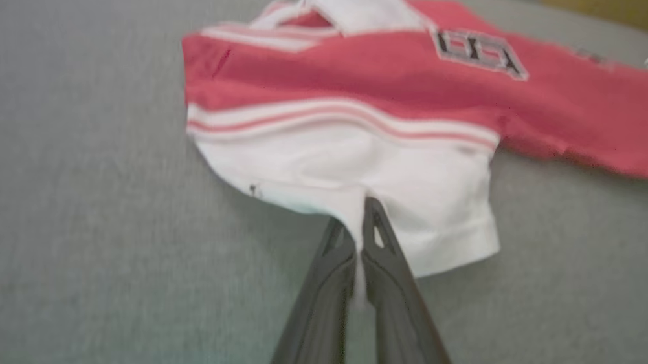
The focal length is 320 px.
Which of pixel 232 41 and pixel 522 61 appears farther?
pixel 522 61

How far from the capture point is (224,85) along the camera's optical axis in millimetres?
163

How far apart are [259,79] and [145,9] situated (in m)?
0.111

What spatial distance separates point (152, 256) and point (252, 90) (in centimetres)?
8.8

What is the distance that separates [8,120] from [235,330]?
14.0 cm

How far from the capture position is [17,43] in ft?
0.592

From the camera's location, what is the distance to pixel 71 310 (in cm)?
11.1

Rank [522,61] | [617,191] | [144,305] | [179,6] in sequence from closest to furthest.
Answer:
[144,305]
[617,191]
[522,61]
[179,6]

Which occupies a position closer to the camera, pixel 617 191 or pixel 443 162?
pixel 443 162

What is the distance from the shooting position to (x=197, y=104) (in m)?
0.156

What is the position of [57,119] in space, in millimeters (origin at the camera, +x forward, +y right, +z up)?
(152, -120, 28)

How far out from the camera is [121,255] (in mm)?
122

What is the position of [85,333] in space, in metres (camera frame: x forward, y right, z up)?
(0.108, -0.078, -0.049)

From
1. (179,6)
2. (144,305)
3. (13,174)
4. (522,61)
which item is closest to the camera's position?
(144,305)

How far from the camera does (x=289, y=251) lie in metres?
0.130

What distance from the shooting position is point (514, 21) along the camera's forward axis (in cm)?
29.0

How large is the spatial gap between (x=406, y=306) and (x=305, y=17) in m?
0.198

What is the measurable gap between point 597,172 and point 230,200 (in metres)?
0.216

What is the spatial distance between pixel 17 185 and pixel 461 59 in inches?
8.80

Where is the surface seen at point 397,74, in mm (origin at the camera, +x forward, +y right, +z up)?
(171, 41, 60)

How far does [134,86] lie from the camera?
16.9 cm

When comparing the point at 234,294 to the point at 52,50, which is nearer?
the point at 234,294

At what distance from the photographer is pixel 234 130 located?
15.0 centimetres
